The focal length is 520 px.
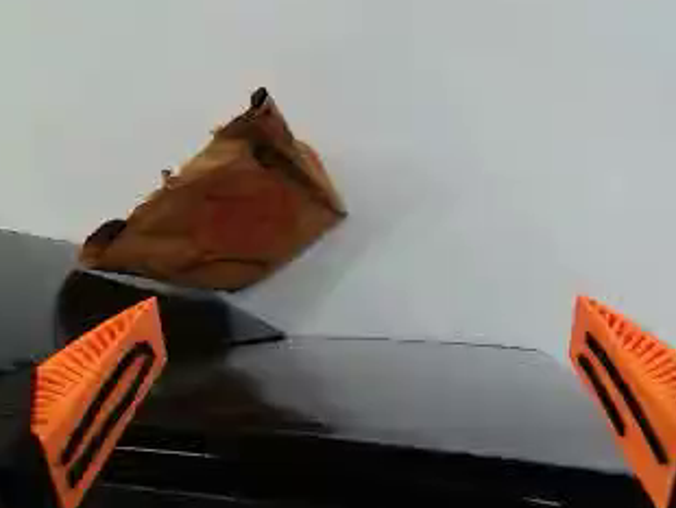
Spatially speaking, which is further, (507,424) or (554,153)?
(554,153)

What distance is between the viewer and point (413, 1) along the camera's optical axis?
3.589ft

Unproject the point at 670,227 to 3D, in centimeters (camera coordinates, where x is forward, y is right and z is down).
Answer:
(92.2, 61.0, -4.8)

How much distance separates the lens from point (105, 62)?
1.27 metres

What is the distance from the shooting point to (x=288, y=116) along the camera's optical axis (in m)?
1.13

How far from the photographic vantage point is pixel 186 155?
3.877ft

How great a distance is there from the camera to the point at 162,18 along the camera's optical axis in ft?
4.09

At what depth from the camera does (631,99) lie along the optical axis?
37.93 inches

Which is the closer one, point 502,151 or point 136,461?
point 136,461

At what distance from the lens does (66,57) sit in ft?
4.27

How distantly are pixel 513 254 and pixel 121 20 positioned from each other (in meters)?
1.09

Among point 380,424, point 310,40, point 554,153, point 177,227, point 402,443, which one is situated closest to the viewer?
point 402,443

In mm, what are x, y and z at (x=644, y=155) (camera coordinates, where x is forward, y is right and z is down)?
(948, 584, -186)

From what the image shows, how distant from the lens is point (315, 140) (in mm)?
1108

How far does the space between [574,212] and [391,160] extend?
370 mm

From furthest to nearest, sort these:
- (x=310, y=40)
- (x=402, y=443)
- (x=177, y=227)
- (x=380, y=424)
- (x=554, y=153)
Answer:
(x=310, y=40) > (x=554, y=153) > (x=177, y=227) > (x=380, y=424) > (x=402, y=443)

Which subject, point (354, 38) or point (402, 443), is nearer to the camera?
point (402, 443)

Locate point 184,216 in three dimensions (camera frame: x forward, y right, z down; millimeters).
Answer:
(856, -246, -62)

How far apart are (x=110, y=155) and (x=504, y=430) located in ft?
3.88

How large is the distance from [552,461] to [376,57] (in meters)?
1.02

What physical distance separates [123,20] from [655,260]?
4.299 feet

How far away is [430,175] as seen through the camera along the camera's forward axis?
103.9cm

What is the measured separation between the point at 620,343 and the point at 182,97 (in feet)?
3.97
